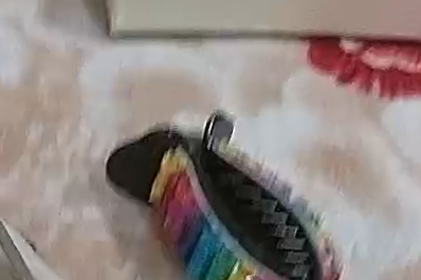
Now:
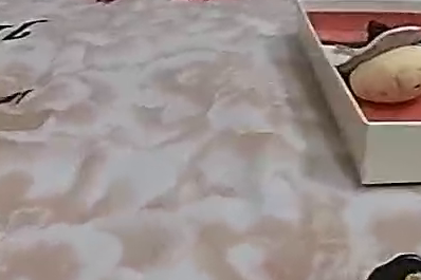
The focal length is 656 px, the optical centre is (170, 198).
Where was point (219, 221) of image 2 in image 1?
out of view
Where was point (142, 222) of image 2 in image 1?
out of view
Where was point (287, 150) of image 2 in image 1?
out of view
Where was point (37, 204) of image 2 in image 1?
out of view
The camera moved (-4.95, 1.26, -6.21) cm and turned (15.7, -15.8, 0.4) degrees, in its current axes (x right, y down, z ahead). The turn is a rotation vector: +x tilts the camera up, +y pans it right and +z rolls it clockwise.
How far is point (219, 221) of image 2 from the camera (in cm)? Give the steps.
Same point in image 1: out of view, so can't triangulate
Depth by eye ≈ 31.3 cm
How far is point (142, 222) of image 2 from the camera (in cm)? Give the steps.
Same point in image 1: out of view, so can't triangulate
Depth by eye ≈ 31.8 cm
